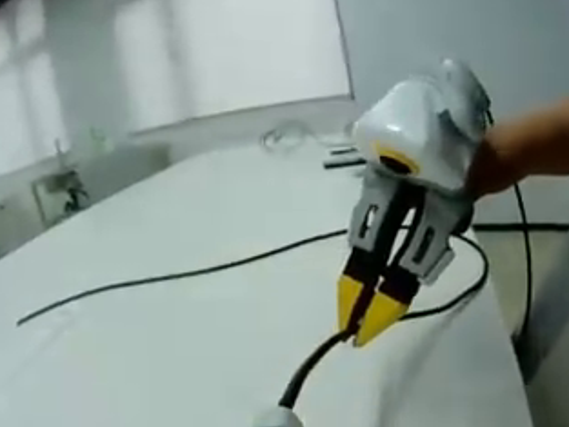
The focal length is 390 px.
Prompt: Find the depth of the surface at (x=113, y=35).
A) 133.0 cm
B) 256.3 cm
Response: B

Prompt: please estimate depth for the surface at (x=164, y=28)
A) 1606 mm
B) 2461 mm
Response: B

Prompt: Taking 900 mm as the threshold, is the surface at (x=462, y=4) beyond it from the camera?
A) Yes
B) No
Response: A

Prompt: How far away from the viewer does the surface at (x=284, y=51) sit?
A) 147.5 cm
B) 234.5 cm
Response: B

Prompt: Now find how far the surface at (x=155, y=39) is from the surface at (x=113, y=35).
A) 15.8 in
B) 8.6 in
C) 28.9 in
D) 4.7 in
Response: A

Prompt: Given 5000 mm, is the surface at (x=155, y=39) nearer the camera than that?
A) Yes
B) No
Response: A

